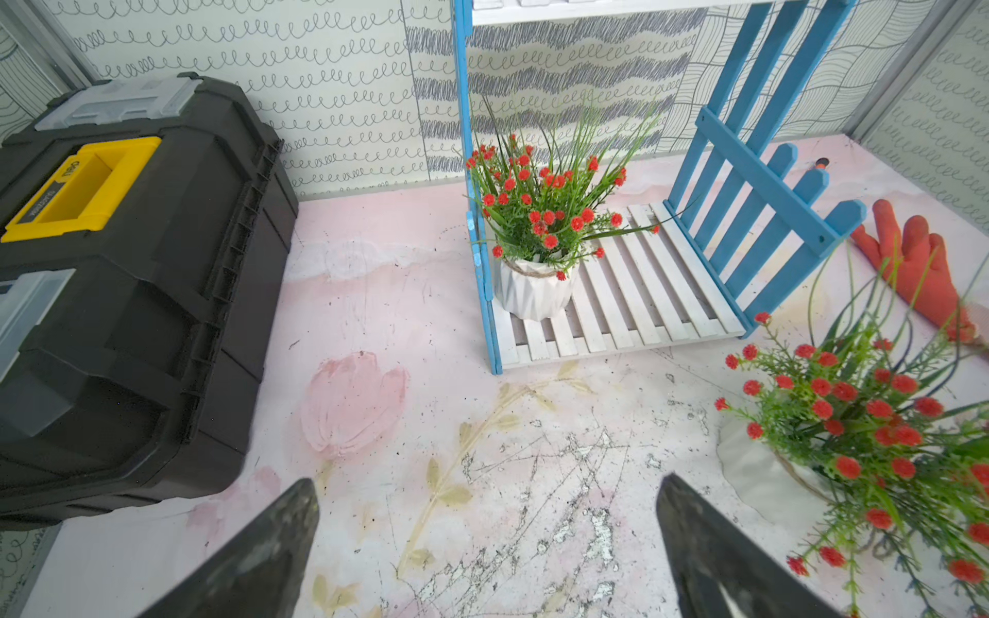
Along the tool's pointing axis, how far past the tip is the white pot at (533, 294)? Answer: Approx. 25.6 cm.
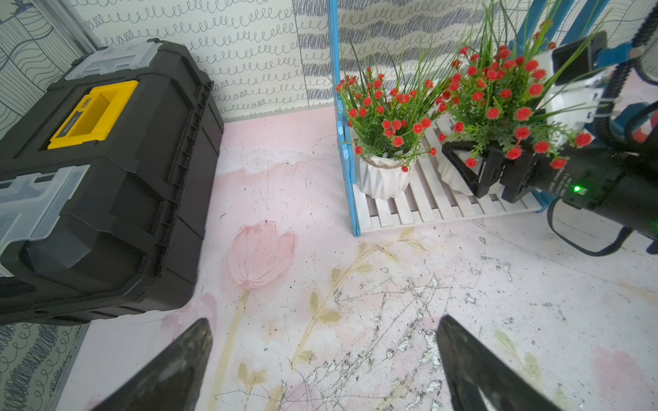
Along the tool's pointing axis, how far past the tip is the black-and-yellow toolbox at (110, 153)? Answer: Approx. 18.2 cm.
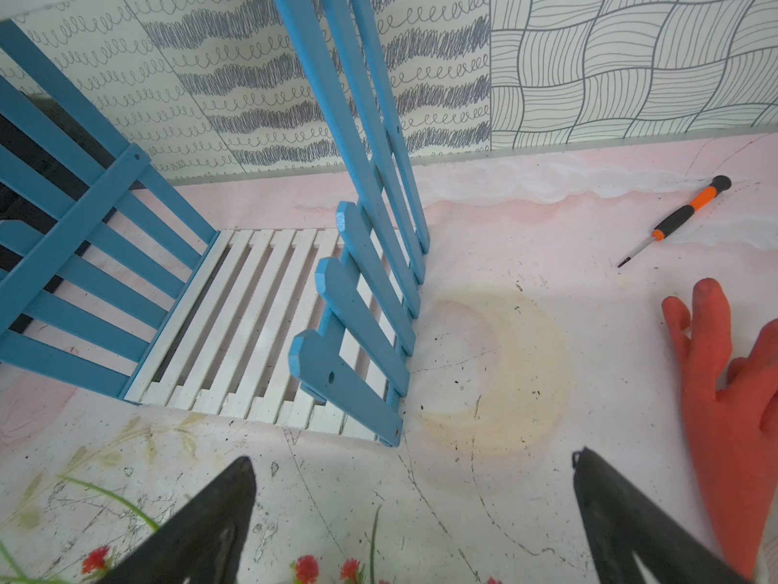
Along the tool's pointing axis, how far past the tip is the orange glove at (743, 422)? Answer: Approx. 8.8 cm.
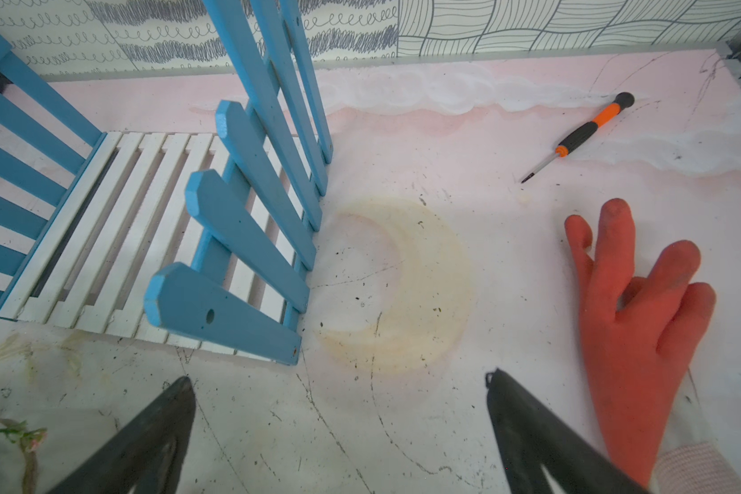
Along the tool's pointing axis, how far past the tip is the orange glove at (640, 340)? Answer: Approx. 7.8 cm.
